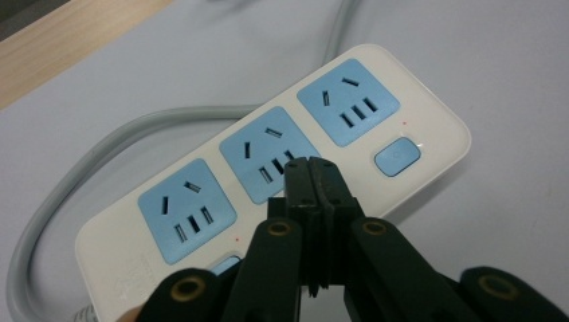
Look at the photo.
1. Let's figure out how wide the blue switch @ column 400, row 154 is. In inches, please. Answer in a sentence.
The blue switch @ column 400, row 154 measures 0.4 in across.
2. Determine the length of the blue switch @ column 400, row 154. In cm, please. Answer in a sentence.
Measured along its longest side, the blue switch @ column 400, row 154 is about 1.8 cm.
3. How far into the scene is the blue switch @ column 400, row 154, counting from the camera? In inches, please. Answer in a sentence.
The blue switch @ column 400, row 154 has a depth from the camera of 4.7 in.
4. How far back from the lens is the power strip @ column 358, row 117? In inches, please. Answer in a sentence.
The power strip @ column 358, row 117 lies at roughly 5.0 in from the camera.
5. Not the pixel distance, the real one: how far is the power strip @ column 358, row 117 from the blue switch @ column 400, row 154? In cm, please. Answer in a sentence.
The distance separating the power strip @ column 358, row 117 and the blue switch @ column 400, row 154 is roughly 2.4 cm.
